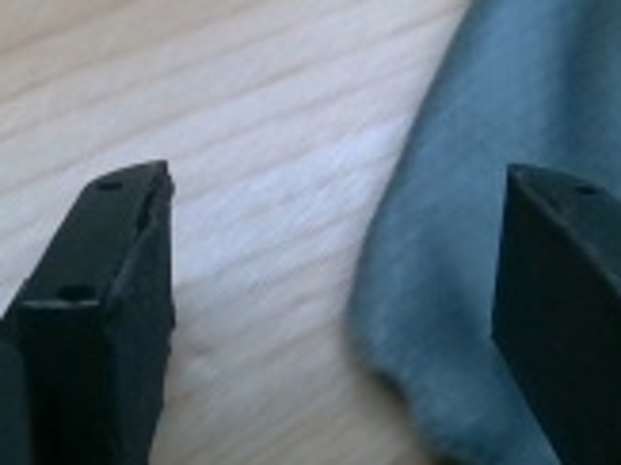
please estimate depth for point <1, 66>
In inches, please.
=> 5.0 inches
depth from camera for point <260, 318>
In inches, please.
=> 4.4 inches
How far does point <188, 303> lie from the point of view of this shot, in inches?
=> 4.4 inches
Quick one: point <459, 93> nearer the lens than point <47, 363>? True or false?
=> false
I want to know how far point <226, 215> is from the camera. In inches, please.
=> 4.7 inches
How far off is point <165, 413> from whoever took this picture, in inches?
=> 4.2 inches
